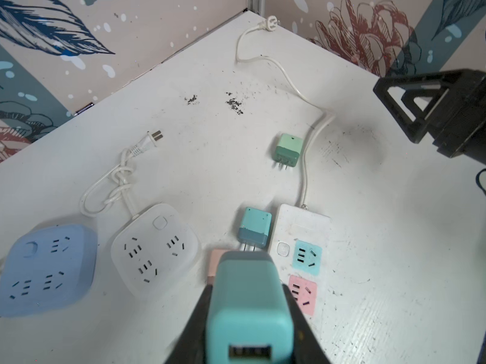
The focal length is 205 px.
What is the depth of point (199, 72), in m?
0.473
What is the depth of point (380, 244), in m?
0.302
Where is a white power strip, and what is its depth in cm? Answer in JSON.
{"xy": [302, 220], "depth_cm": 28.7}
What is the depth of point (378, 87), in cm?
23.5
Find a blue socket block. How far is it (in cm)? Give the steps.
Location: (46, 268)
Endpoints: (41, 229), (50, 310)
Size in pixels = √((50 − 41)² + (310 − 229)²) = 81 px
True size ≈ 10.1 cm
Distance = focal length × true size / size in pixels = 205 × 10.1 / 81 = 25.6 cm
